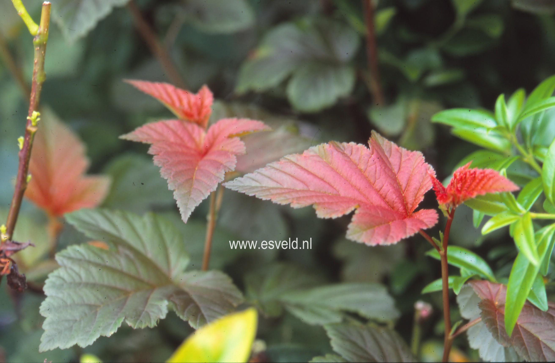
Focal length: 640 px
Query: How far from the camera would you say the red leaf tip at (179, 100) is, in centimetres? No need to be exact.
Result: 24
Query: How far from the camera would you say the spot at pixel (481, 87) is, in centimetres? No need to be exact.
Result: 34
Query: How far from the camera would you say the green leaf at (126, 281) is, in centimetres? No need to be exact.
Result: 23
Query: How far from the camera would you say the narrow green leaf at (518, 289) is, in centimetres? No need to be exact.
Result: 19
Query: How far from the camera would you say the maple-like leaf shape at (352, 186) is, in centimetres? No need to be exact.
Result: 20
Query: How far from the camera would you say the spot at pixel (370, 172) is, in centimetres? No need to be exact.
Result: 20
